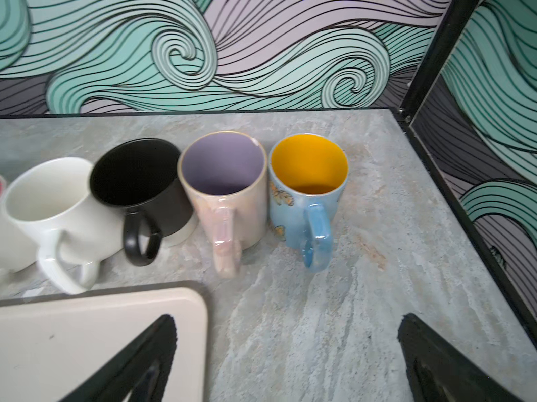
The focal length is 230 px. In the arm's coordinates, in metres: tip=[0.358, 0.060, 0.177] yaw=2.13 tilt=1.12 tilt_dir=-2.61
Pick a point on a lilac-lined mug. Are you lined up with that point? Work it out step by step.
Lilac-lined mug: at (224, 161)
Spot straight below the gripper: (271, 359)
Error right in the picture ≈ -0.066 m
Error up in the picture ≈ 0.182 m
Picture right, in the arm's axes = (cos(yaw), sin(yaw)) = (cos(2.13), sin(2.13)) = (-0.531, 0.848)
Picture up, in the arm's axes = (-sin(yaw), cos(yaw)) = (-0.848, -0.531)
Move = error right × picture right + error up × picture up = -0.066 × (-0.531, 0.848) + 0.182 × (-0.848, -0.531) = (-0.119, -0.153) m
Target = tip + move = (0.358, 0.060) + (-0.119, -0.153) = (0.239, -0.093) m
Distance to move = √((-0.119)² + (-0.153)²) = 0.194 m
Lined up (within 0.02 m)? 0.194 ≥ 0.02, so no
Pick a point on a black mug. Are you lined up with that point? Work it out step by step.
Black mug: at (134, 183)
Spot straight below the gripper: (271, 359)
Error right in the picture ≈ -0.173 m
Error up in the picture ≈ 0.163 m
Picture right, in the arm's axes = (cos(yaw), sin(yaw)) = (cos(2.13), sin(2.13)) = (-0.531, 0.848)
Picture up, in the arm's axes = (-sin(yaw), cos(yaw)) = (-0.848, -0.531)
Move = error right × picture right + error up × picture up = -0.173 × (-0.531, 0.848) + 0.163 × (-0.848, -0.531) = (-0.046, -0.233) m
Target = tip + move = (0.358, 0.060) + (-0.046, -0.233) = (0.312, -0.173) m
Distance to move = √((-0.046)² + (-0.233)²) = 0.237 m
Lined up (within 0.02 m)? 0.237 ≥ 0.02, so no
